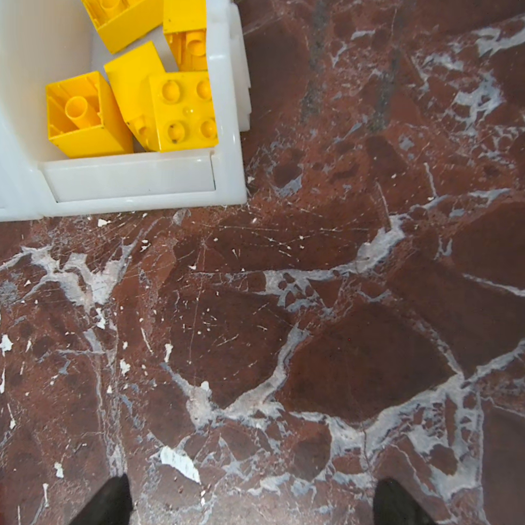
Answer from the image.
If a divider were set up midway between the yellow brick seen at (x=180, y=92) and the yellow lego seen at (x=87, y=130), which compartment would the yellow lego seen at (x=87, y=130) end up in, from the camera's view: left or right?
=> Left
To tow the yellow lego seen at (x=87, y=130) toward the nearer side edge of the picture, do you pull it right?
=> No
